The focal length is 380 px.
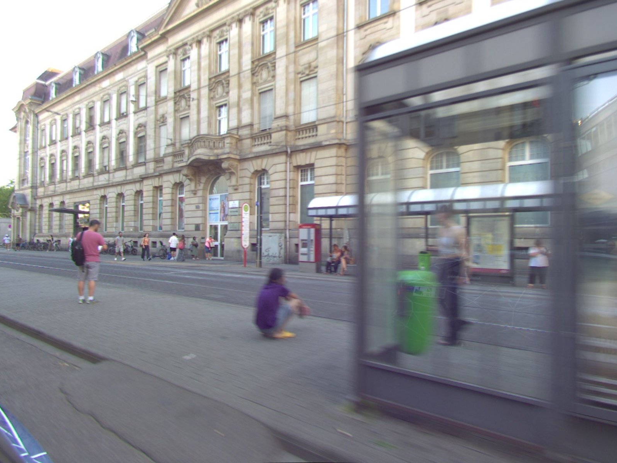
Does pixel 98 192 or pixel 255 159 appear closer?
pixel 255 159

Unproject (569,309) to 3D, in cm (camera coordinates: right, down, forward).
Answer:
(552, 161, 809)

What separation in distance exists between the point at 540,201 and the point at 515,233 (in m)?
1.96

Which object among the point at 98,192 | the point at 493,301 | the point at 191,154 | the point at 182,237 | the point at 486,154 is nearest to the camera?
the point at 493,301

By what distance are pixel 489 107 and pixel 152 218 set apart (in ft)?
104

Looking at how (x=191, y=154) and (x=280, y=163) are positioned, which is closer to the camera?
(x=280, y=163)

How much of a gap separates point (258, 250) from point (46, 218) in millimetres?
40233

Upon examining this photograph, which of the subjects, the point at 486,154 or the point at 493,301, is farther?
the point at 486,154

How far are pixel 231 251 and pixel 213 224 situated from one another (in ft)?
10.7

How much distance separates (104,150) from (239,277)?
3044 centimetres

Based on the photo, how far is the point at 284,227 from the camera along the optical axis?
71.5 feet

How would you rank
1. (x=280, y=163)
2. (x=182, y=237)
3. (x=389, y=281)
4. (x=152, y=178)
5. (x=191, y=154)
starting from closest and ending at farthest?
(x=389, y=281) < (x=280, y=163) < (x=182, y=237) < (x=191, y=154) < (x=152, y=178)

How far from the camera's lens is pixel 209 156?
24.3 m

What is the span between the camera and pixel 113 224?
36218mm

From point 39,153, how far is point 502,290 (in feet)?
183

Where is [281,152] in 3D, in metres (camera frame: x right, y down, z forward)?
(-1.51, -4.31, 21.77)

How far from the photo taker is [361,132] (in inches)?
112

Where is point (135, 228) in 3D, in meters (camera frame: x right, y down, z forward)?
(-15.29, -0.29, 34.20)

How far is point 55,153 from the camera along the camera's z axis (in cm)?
4560

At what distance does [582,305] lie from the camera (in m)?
8.66

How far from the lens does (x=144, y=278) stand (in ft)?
47.2

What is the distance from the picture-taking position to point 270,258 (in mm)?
21242

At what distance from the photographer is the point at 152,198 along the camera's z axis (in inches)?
1223
